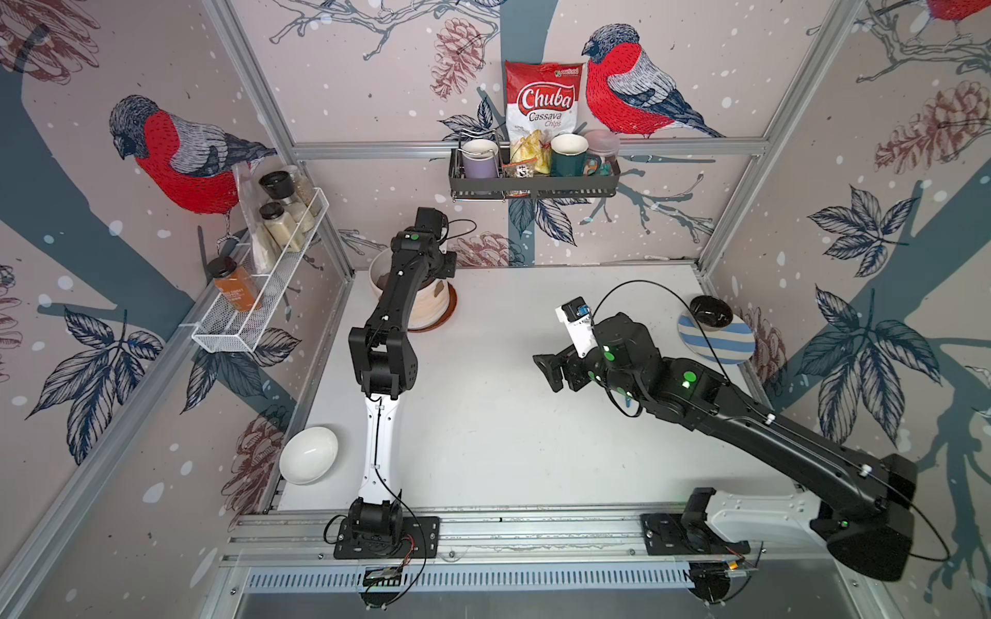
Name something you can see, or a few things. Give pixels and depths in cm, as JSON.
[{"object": "pink lidded glass jar", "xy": [603, 144], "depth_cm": 86.1}, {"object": "green mug", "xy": [569, 152], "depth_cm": 81.1}, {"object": "purple mug", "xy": [480, 157], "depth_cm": 81.4}, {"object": "small black bowl", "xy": [712, 311], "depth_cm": 106.9}, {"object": "small snack packet", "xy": [524, 170], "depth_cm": 86.0}]
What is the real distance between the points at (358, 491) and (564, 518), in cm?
41.6
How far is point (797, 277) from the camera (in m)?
0.88
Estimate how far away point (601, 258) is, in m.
1.28
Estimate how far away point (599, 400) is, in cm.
93.1
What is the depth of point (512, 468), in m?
0.83
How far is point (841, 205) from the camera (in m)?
0.76
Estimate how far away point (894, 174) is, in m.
0.66
